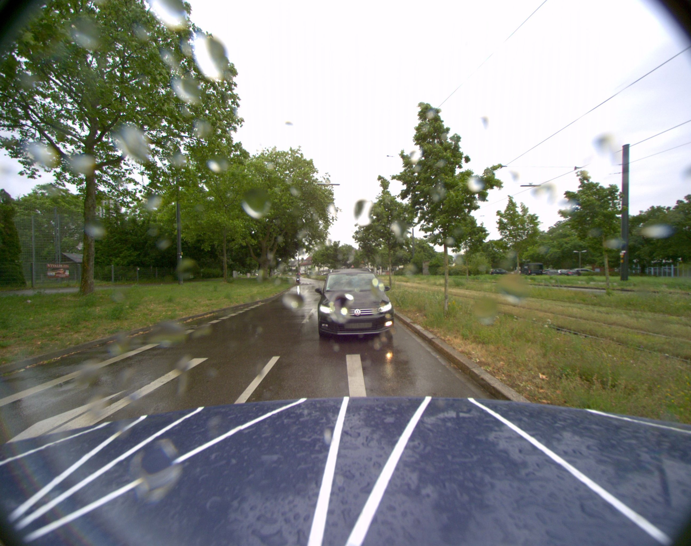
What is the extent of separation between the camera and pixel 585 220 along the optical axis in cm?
1167

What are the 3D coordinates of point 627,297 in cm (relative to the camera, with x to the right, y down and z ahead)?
(1126, 88, 974)

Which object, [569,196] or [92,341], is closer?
[92,341]

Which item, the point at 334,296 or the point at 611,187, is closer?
the point at 334,296

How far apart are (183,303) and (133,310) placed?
101 inches

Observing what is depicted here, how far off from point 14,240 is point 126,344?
15467mm

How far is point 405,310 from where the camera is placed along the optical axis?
799 centimetres

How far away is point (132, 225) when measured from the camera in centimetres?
2215

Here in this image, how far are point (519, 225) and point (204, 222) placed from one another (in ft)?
73.0

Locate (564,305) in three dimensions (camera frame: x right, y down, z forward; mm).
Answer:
(9325, 1274, 10416)

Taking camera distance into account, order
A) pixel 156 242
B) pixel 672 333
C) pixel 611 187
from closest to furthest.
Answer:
pixel 672 333 < pixel 611 187 < pixel 156 242

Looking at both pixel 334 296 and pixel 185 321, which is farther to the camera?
pixel 185 321

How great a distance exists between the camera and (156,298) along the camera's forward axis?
465 inches

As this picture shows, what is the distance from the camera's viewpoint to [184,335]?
696 centimetres

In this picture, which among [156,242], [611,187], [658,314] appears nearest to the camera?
[658,314]

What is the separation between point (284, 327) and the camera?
24.7 ft

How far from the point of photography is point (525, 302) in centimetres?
1152

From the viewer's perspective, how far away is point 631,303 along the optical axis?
371 inches

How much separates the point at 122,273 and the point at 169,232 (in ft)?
31.2

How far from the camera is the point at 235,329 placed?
7611 mm

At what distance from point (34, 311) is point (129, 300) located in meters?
3.19

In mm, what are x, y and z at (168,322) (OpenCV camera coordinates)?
(-5931, 1567, 8079)

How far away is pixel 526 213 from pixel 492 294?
6.01m
